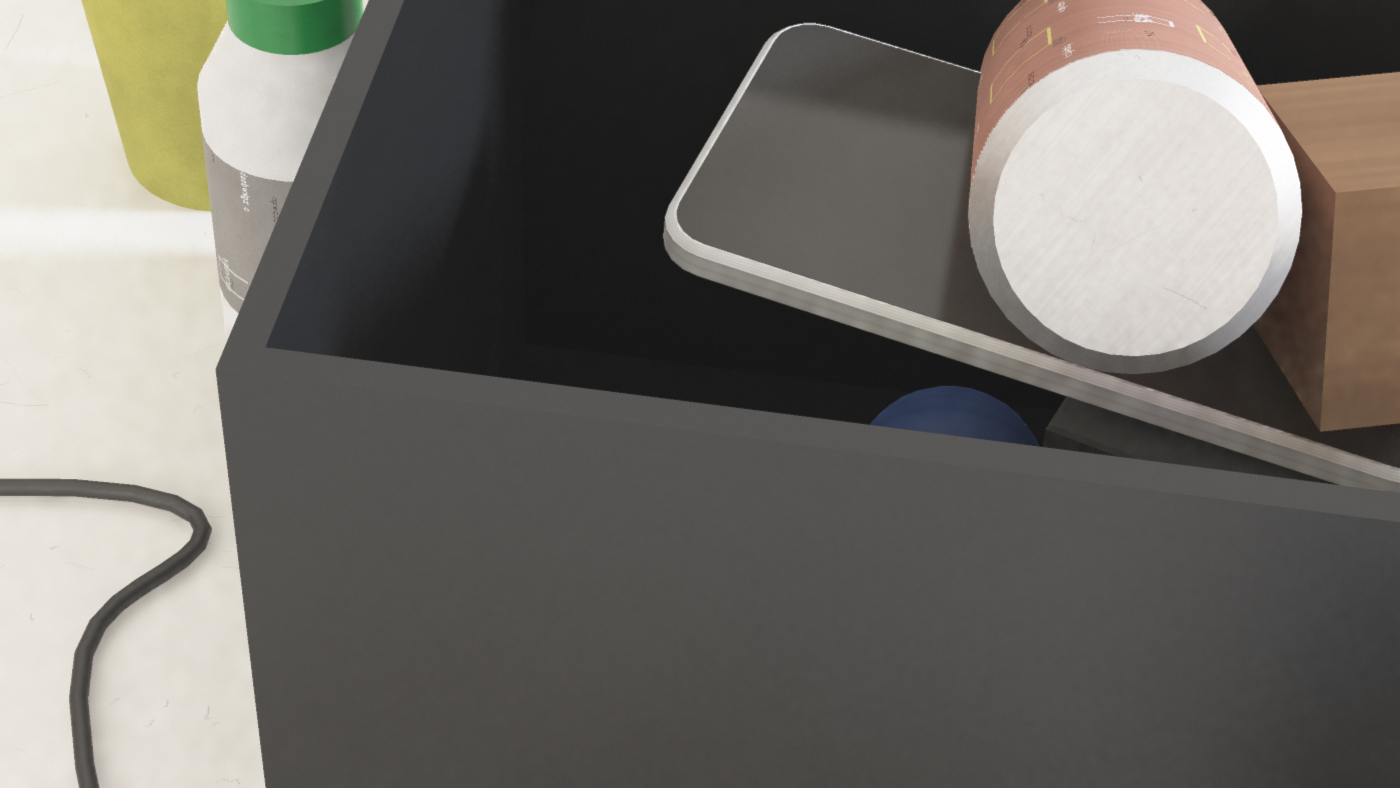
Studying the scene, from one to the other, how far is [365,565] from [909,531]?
8.8 centimetres

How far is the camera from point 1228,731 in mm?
443

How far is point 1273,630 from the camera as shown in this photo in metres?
0.426

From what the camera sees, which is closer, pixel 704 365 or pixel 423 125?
pixel 423 125

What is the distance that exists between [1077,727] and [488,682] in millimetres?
96

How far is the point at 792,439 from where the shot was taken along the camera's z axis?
0.416 metres

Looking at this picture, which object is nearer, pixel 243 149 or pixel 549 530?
pixel 549 530

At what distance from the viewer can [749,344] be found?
666 mm

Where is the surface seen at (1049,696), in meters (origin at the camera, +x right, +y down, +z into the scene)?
(0.055, 0.048, 0.444)

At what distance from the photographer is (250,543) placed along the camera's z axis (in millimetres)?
449

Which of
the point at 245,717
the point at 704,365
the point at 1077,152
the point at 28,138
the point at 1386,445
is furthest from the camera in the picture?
the point at 28,138

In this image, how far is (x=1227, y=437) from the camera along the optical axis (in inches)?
19.97

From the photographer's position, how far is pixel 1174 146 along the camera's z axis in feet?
1.466

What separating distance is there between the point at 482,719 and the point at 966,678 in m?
0.083

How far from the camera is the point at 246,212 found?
2.093 ft

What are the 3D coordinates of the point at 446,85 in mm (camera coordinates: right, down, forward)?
(-48, -59, 541)

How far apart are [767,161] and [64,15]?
303 millimetres
